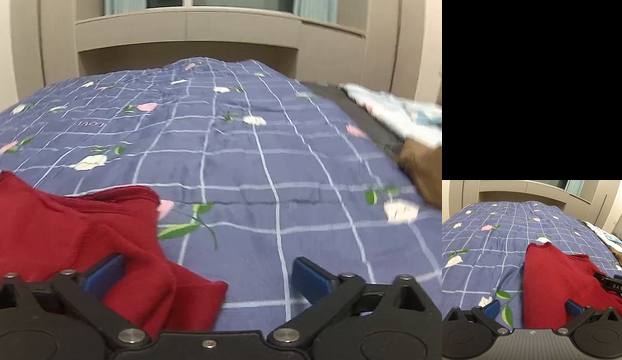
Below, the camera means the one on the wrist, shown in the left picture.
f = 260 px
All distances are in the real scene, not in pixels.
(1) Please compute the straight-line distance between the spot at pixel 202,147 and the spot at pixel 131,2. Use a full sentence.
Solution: The distance from the spot at pixel 202,147 to the spot at pixel 131,2 is 184.1 centimeters.
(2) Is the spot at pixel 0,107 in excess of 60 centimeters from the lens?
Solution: yes
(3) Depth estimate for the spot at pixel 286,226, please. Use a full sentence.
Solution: From the lens, the spot at pixel 286,226 is about 19.9 centimeters away.
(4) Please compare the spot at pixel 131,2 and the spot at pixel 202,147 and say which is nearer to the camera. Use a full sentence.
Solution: Of the spot at pixel 131,2 and the spot at pixel 202,147, the one in front from the camera's view is the spot at pixel 202,147.
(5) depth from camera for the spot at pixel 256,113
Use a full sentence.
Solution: The range from the camera to the spot at pixel 256,113 is 45.1 centimeters.
